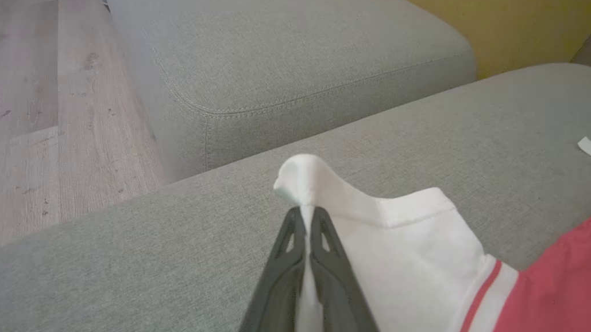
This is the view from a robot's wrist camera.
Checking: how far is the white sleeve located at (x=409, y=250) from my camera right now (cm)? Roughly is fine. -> That's 15 centimetres.
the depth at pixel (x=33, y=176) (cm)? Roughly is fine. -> 69 centimetres or so.
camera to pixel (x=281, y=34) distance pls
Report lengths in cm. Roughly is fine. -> I'd estimate 42 centimetres.
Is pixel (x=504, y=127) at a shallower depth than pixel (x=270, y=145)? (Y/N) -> Y
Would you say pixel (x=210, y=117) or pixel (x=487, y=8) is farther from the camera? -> It would be pixel (x=487, y=8).
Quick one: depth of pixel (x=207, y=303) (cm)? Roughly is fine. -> The depth is 14 centimetres.
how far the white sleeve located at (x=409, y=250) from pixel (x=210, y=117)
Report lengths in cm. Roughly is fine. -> approx 28 centimetres
